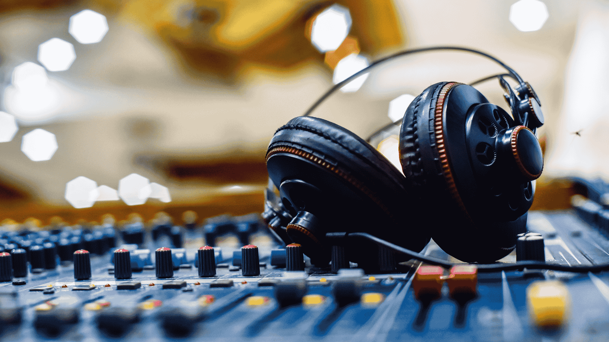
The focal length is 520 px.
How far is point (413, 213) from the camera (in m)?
0.30
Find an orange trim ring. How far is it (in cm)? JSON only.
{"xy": [442, 145], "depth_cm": 27.7}
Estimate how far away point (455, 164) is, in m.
0.28
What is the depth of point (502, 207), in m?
0.29
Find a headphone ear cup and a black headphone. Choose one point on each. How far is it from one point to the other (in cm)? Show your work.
Headphone ear cup: pixel (452, 176), depth ≈ 27.6 cm
Black headphone: pixel (431, 187), depth ≈ 28.2 cm
Difference in the image plane ≈ 1.1 cm
Depth difference = 28.2 - 27.6 = 0.6 cm
Total distance = √(difference in the image plane² + depth difference²) = √(1.1² + 0.6²) = 1.3 cm
